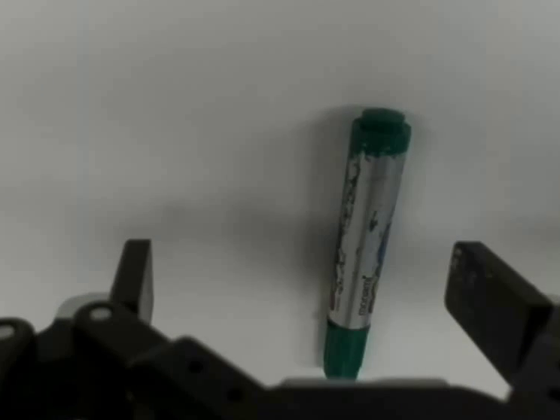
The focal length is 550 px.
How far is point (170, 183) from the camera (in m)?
0.21
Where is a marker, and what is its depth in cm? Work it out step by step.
Position in the image: (365, 238)
Edges: (338, 240), (386, 247)
Apparent span = sqrt((386 - 338)^2 + (247 - 240)^2) = 49 px
Actual span: about 1.8 cm
Distance = focal length * actual span / apparent span = 550 * 1.8 / 49 = 20.2 cm
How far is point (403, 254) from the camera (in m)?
0.22
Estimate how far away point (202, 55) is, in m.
0.19
